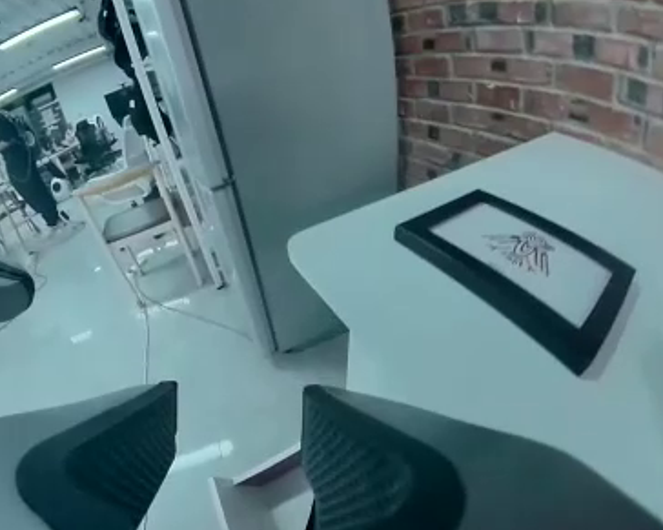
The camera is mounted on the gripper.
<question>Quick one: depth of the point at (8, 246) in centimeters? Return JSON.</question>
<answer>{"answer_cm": 167.8}</answer>
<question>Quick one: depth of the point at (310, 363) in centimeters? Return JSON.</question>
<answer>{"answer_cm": 93.6}</answer>
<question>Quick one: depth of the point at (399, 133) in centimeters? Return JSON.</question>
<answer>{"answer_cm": 81.9}</answer>
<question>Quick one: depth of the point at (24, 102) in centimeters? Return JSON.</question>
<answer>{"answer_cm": 162.5}</answer>
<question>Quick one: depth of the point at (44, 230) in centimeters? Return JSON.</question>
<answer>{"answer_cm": 195.4}</answer>
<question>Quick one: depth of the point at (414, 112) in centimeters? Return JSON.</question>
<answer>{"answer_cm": 74.0}</answer>
